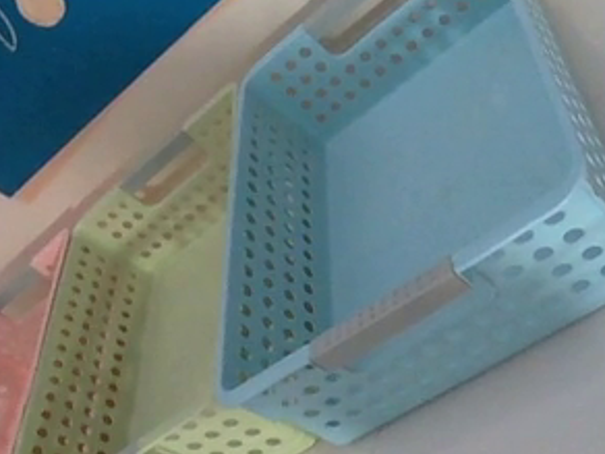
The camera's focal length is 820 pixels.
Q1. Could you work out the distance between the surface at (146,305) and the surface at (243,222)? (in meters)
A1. 0.246

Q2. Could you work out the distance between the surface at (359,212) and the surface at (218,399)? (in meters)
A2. 0.192

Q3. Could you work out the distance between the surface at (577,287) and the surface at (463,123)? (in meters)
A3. 0.188

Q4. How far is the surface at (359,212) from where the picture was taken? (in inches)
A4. 21.3

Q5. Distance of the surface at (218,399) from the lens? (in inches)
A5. 15.4

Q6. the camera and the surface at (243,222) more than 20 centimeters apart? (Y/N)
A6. Y.

